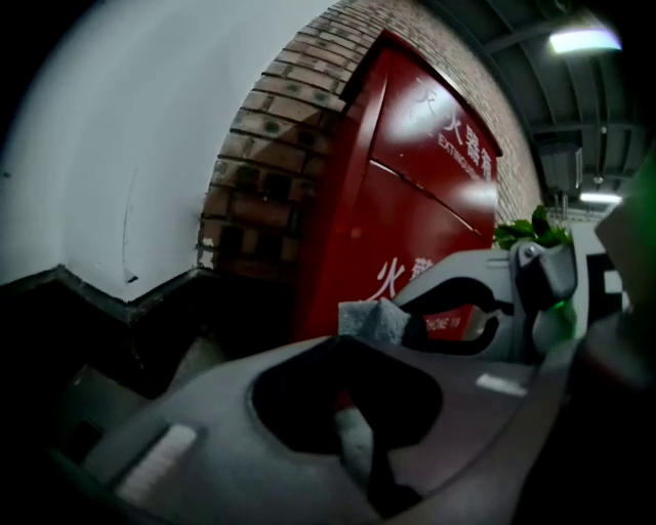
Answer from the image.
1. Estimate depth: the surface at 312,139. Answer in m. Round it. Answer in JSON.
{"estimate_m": 0.28}
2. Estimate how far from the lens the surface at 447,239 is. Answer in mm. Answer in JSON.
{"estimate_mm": 185}
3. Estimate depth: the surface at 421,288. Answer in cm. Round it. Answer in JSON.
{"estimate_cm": 11}
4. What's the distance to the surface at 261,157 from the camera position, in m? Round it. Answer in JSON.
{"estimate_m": 0.26}
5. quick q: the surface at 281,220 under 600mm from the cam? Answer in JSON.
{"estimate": true}
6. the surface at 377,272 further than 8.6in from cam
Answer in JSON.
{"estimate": false}
